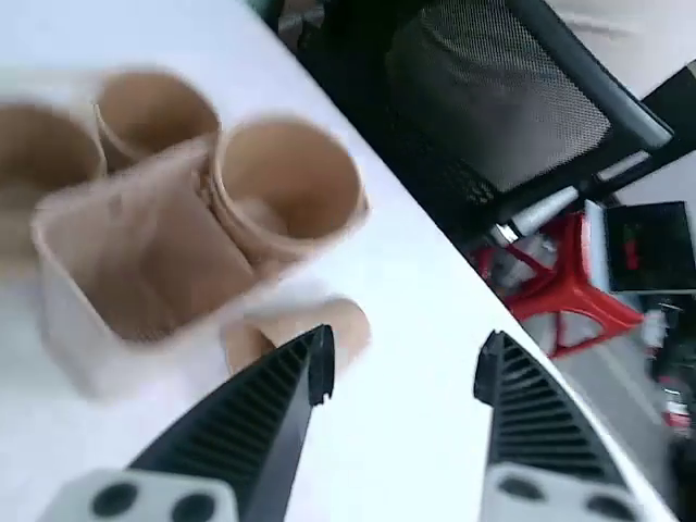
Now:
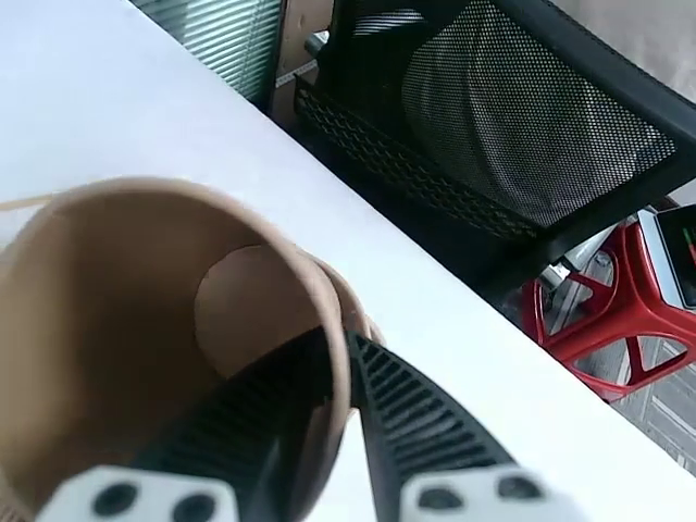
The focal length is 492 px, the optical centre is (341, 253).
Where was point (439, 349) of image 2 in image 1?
[397, 267]
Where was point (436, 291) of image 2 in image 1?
[402, 222]
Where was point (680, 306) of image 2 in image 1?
[605, 290]
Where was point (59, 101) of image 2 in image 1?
out of view
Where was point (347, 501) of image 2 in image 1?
hidden
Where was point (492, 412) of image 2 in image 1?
[431, 323]
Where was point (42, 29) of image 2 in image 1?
out of view
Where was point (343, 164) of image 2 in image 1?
hidden
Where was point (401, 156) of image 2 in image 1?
[388, 108]
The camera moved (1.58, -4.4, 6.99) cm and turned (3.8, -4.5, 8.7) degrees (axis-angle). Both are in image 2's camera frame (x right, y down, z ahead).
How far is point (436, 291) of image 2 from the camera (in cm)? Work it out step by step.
In image 1: (402, 222)
Lens distortion: small
Corrected for the turn = (402, 222) rotated by (-3.8, 4.5, -8.7) degrees = (438, 242)
Shift in y = 242 − 291 = -49 px
Pixels from centre = 242 − 253 = -11 px
Depth = (focal length × move down − pixels from centre × move ahead) ÷ shift = (492 × (-4.4) − (-11) × 6.99) ÷ (-49) = (-2164.8 − (-76.89)) ÷ (-49) = -2087.91 ÷ (-49) = 42.6 cm
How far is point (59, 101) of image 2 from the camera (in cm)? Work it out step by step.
In image 1: out of view, so can't triangulate
Depth by eye ≈ 38.7 cm
